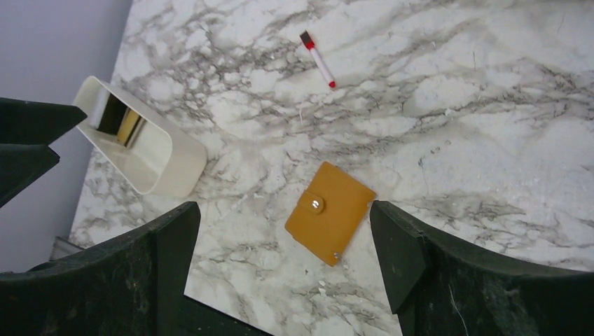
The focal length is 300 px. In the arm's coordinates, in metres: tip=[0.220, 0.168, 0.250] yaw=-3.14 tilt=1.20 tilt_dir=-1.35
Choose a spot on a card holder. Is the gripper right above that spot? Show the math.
Card holder: at (328, 213)
Going straight down, the gripper lands at: (390, 232)
Error right in the image ≈ -0.068 m
Error up in the image ≈ 0.024 m
Image right, in the arm's axes = (cos(yaw), sin(yaw)) = (cos(-3.14), sin(-3.14)) = (-1.000, -0.002)
Image up, in the arm's axes = (-sin(yaw), cos(yaw)) = (0.002, -1.000)
Move = error right × image right + error up × image up = -0.068 × (-1.000, -0.002) + 0.024 × (0.002, -1.000) = (0.068, -0.024) m
Target = tip + move = (0.220, 0.168) + (0.068, -0.024) = (0.288, 0.144) m
Distance to move = √(0.068² + (-0.024)²) = 0.072 m
Lined up (within 0.02 m)? 0.072 ≥ 0.02, so no
